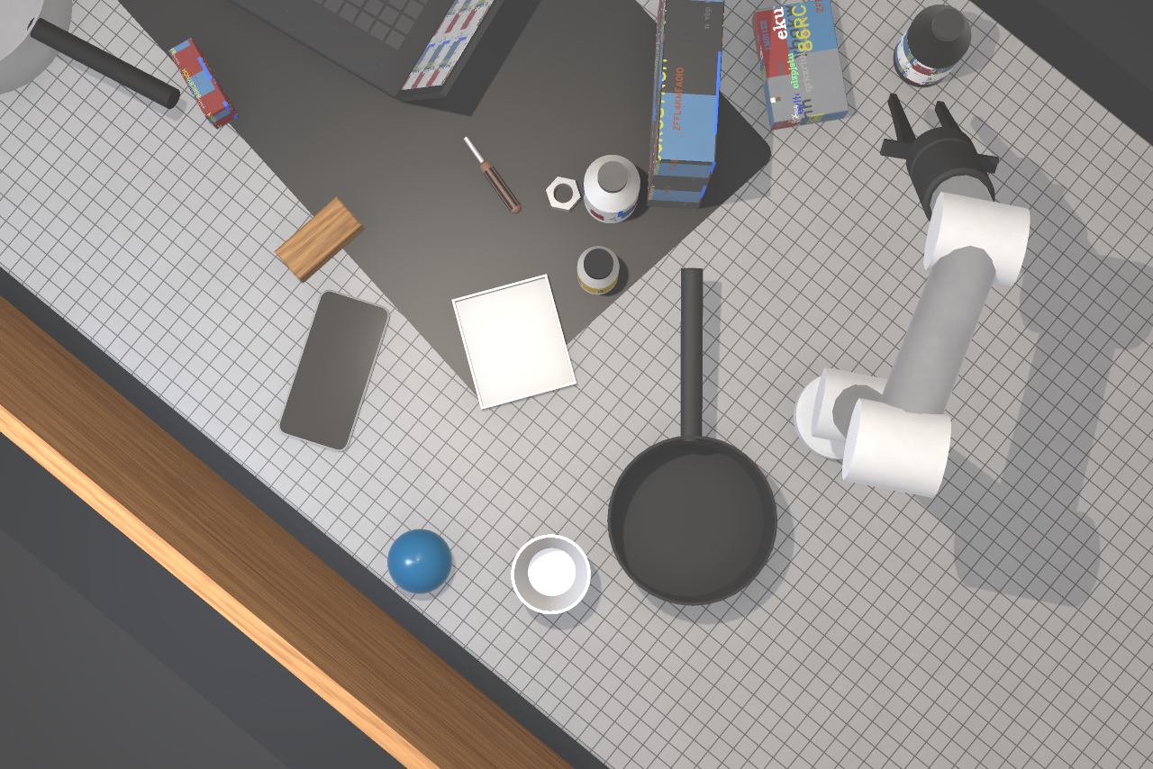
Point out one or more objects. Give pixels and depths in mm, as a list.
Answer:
- screwdriver (495, 181): 2144 mm
- ball (420, 561): 2067 mm

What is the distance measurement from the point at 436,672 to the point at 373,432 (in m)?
0.594

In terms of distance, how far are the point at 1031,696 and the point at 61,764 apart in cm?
137.9

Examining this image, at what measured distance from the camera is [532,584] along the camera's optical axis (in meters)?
2.127

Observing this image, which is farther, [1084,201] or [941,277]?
[1084,201]

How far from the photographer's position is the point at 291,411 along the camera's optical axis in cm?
213.5

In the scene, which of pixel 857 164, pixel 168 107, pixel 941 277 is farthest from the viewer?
pixel 857 164

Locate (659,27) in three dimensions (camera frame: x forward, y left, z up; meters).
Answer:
(2.038, -0.083, 0.356)

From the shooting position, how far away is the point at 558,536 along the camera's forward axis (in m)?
2.055

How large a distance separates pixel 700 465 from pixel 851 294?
0.790ft

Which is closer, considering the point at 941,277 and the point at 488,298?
the point at 941,277

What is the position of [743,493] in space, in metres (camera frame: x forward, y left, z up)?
(2.133, -0.174, -0.113)

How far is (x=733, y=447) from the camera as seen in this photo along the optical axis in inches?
80.51

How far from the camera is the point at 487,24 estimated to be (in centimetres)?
195.1

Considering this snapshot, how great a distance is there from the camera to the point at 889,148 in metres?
1.882

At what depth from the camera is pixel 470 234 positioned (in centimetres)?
215.3

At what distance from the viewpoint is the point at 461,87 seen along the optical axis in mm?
2163

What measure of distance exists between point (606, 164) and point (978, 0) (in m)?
1.054
